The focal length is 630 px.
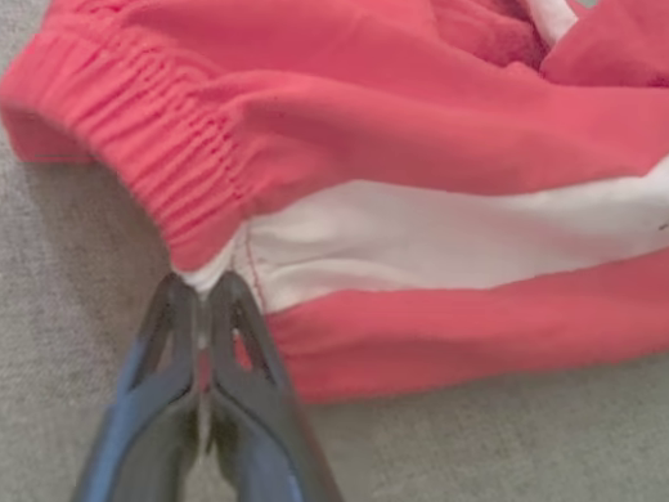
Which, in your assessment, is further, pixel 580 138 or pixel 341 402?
pixel 580 138

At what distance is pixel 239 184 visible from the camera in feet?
0.362

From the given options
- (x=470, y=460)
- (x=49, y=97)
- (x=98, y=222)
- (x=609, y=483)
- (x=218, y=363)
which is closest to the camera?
(x=218, y=363)

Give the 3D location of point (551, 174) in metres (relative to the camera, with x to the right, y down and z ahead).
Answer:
(0.049, -0.018, 0.157)

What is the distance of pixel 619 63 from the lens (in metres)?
0.198

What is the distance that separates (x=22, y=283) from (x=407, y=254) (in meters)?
0.082

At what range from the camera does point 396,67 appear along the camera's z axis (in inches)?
5.67

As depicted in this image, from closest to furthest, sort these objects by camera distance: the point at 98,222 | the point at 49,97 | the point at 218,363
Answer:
the point at 218,363 < the point at 49,97 < the point at 98,222

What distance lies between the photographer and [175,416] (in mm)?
74

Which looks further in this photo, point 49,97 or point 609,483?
point 609,483

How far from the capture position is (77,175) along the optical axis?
14.0 centimetres

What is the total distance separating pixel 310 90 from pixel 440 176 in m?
0.036

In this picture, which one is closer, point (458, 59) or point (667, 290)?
point (458, 59)

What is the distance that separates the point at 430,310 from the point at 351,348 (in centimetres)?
2.0

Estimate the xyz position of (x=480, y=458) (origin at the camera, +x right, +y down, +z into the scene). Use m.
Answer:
(0.034, 0.049, 0.160)

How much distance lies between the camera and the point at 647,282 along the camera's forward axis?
7.45 inches

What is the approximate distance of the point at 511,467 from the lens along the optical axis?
0.535ft

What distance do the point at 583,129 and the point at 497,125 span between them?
0.036 metres

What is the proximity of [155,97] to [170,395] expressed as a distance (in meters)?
0.058

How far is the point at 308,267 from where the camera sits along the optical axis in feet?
0.410

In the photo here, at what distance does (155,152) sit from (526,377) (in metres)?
0.121

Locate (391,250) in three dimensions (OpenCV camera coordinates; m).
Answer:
(0.012, 0.000, 0.139)

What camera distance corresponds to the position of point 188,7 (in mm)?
118
